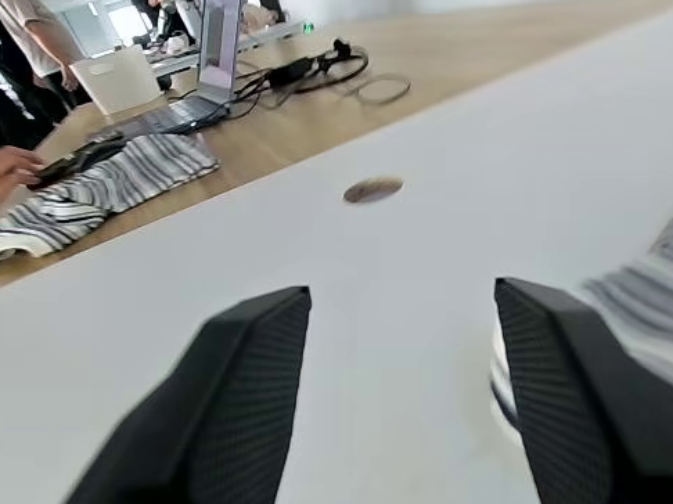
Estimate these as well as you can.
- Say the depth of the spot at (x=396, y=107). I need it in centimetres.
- 60.3 cm
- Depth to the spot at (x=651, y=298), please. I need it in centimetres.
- 17.9 cm
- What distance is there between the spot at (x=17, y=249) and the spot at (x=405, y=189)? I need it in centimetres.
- 42.7 cm
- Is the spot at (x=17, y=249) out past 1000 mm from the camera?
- nope
